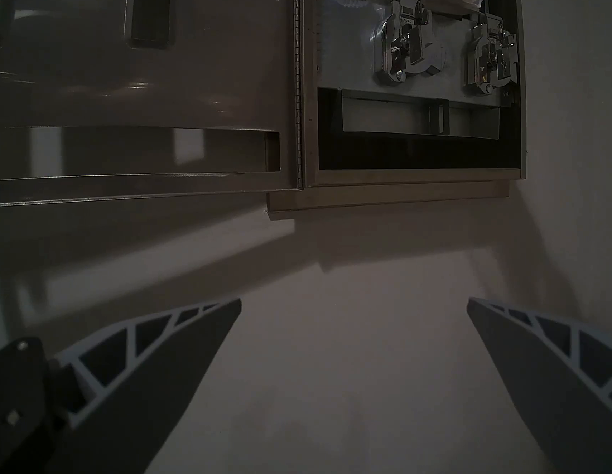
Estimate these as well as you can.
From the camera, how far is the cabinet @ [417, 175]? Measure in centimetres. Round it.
34 centimetres.
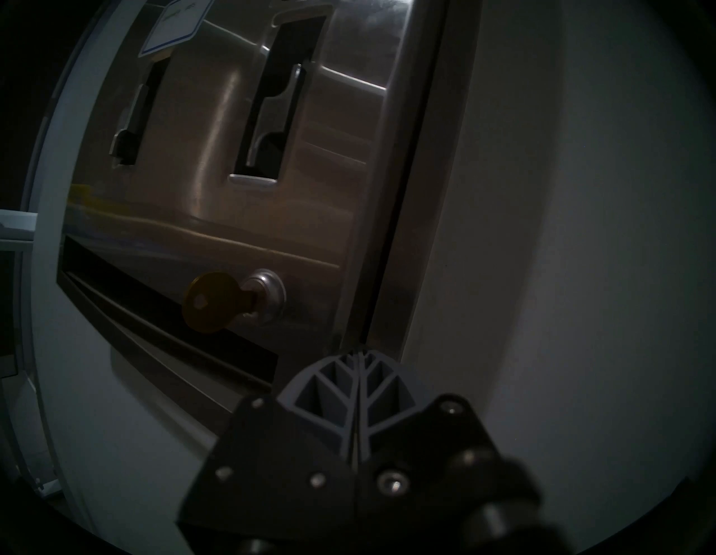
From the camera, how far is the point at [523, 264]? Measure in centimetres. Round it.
16 centimetres.
